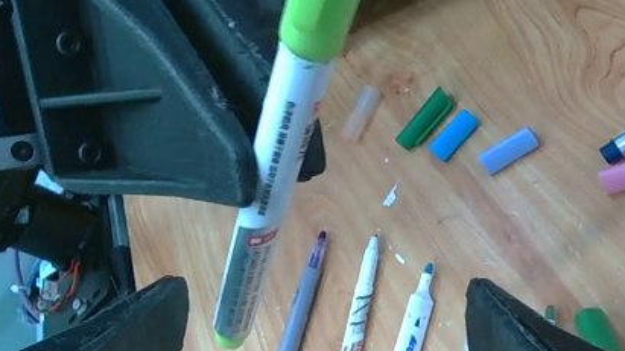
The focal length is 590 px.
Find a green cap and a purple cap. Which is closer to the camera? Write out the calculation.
Green cap: at (440, 104), depth ≈ 35.1 cm
Purple cap: at (508, 151), depth ≈ 30.7 cm
Compare the depths: 30.7 < 35.1
Closer: purple cap
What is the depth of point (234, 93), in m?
0.14
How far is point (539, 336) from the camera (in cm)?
10.3
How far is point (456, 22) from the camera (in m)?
0.38
